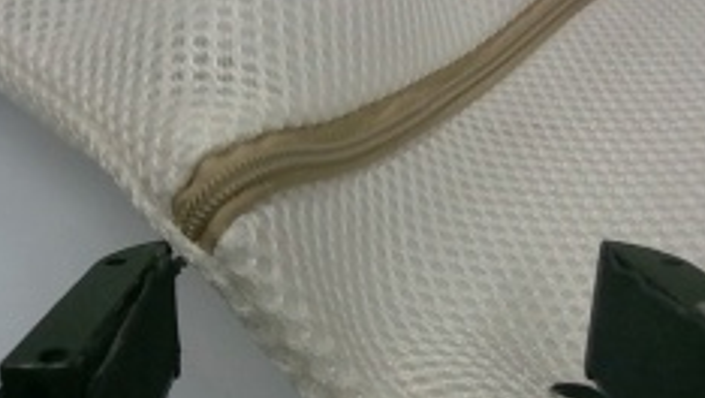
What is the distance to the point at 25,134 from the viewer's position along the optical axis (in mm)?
191

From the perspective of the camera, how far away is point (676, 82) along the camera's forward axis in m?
0.210

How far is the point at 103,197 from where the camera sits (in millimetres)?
178

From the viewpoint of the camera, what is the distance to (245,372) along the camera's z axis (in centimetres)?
14.3

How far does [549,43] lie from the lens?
0.219 metres

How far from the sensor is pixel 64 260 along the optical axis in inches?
6.38

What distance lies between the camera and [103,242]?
6.60 inches

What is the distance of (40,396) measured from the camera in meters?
0.062

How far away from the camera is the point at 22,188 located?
0.176m

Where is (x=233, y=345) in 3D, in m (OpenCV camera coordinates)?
(-0.027, 0.033, 0.145)

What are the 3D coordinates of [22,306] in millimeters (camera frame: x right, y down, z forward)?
(-79, 25, 152)

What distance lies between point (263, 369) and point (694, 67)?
0.168 m

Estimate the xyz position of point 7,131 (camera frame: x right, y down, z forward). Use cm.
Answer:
(-10.2, -2.0, 19.2)

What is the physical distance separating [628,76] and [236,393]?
0.154 m
